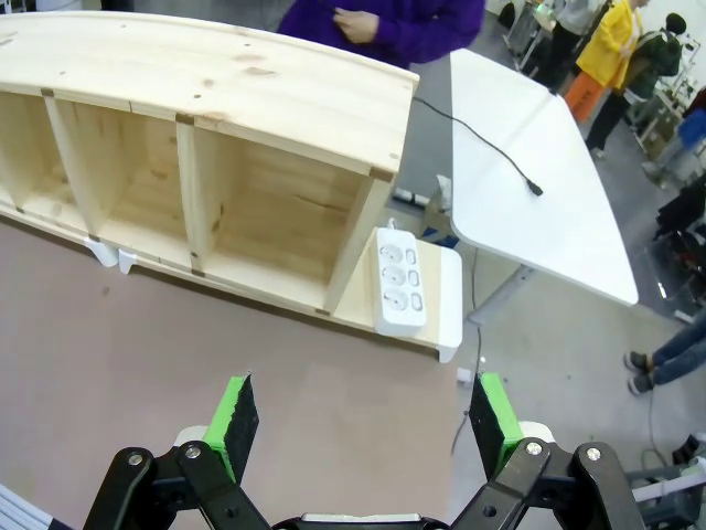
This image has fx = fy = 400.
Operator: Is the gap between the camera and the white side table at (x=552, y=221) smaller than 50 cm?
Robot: no
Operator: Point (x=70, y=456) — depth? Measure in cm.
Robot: 40.7 cm or so.
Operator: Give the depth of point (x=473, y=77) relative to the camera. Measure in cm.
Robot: Roughly 137.7 cm.
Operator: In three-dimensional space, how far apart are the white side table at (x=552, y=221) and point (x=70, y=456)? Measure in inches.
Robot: About 45.1 in, straight-line.
